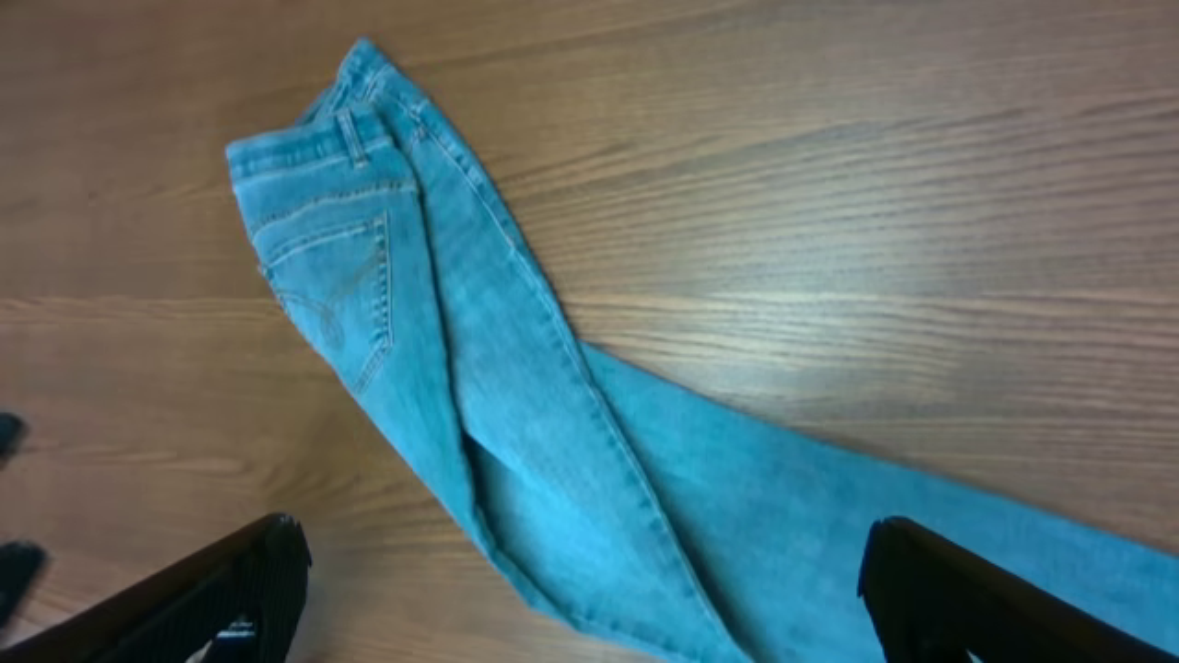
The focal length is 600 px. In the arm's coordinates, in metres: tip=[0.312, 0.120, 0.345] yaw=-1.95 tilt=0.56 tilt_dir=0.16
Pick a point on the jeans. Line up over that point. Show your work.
Jeans: at (669, 522)
Going straight down, the gripper lands at: (738, 398)
Error right in the picture ≈ -0.049 m
Error up in the picture ≈ -0.093 m
Picture right, in the arm's axes = (cos(yaw), sin(yaw)) = (cos(-1.95), sin(-1.95)) = (-0.370, -0.929)
Picture up, in the arm's axes = (-sin(yaw), cos(yaw)) = (0.929, -0.370)
Move = error right × picture right + error up × picture up = -0.049 × (-0.370, -0.929) + (-0.093) × (0.929, -0.370) = (-0.068, 0.080) m
New position = tip + move = (0.312, 0.120) + (-0.068, 0.080) = (0.244, 0.200) m
Distance to move = √((-0.068)² + 0.080²) = 0.105 m
Lined up already (within 0.02 m)? 0.105 ≥ 0.02, so no
